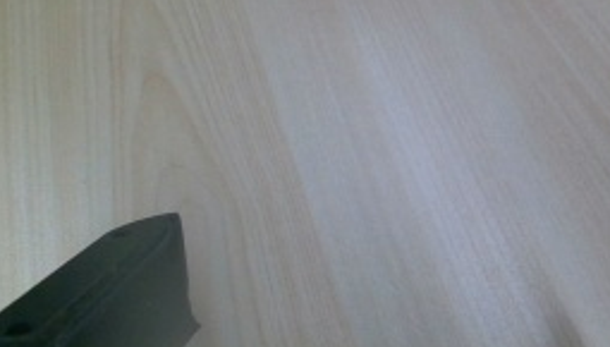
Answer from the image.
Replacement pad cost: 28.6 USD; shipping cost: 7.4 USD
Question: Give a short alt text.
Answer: Dark gripper finger over pale wood grain

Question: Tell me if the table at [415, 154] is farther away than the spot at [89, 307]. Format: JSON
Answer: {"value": true}

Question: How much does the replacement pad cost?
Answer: 28.6 USD

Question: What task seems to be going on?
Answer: No clear task can be seen, as the gripper is just over a bare surface.

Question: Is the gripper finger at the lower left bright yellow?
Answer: No, it's dark, nearly black.

